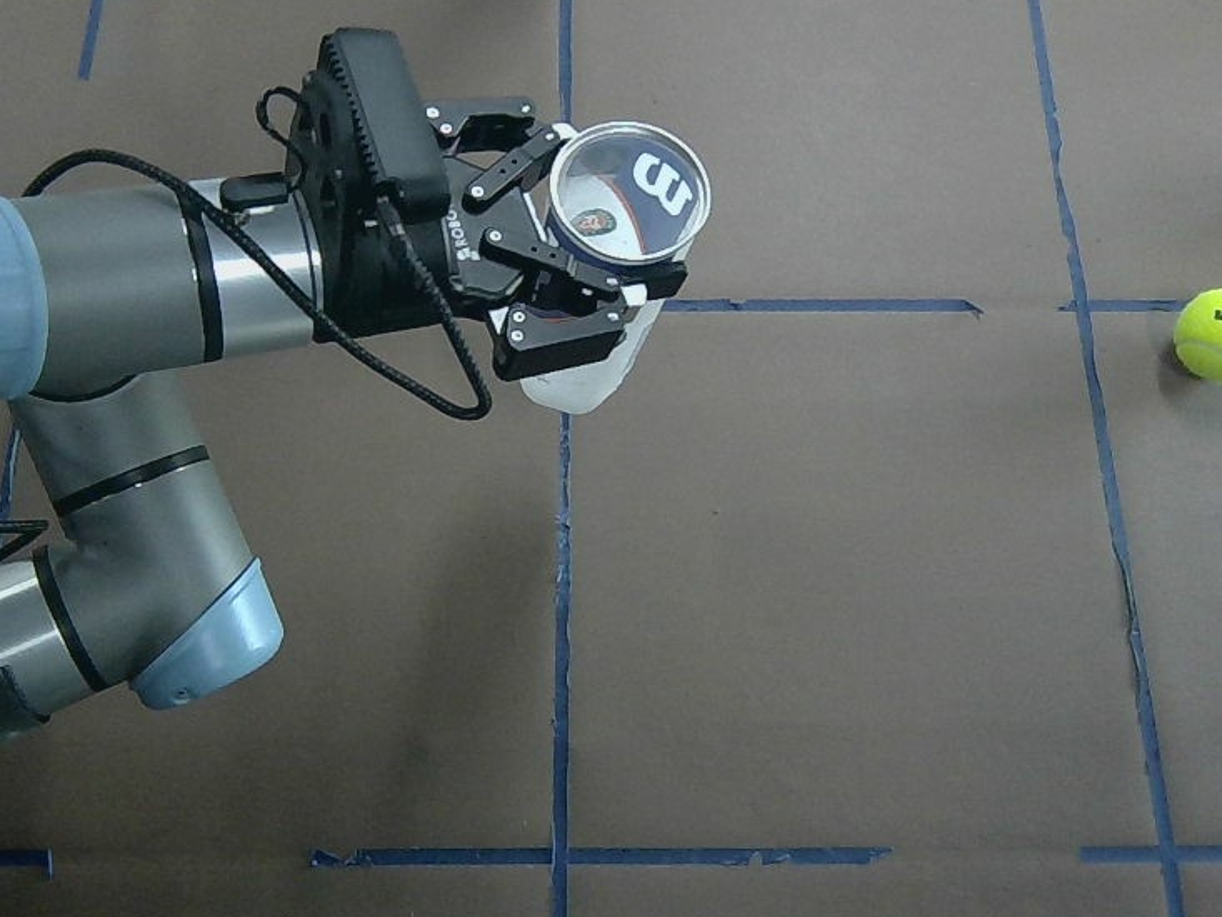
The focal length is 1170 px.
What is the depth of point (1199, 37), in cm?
98.7
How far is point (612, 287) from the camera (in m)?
0.54
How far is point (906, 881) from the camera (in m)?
0.76
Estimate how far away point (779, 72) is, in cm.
97.7
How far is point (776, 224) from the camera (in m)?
0.93
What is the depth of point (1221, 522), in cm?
83.7
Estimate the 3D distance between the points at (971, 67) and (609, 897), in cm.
71.9
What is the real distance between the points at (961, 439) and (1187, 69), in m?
0.40
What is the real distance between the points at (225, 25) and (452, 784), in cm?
65.6
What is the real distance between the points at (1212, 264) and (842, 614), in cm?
41.5
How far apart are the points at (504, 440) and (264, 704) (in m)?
0.25
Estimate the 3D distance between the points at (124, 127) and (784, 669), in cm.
67.3
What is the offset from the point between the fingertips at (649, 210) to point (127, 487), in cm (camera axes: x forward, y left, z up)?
-4.5, 24.2, -13.6
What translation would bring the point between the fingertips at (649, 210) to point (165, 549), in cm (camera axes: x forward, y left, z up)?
-4.2, 22.6, -16.5
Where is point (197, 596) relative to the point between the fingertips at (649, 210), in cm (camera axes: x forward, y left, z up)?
-3.9, 21.2, -18.7
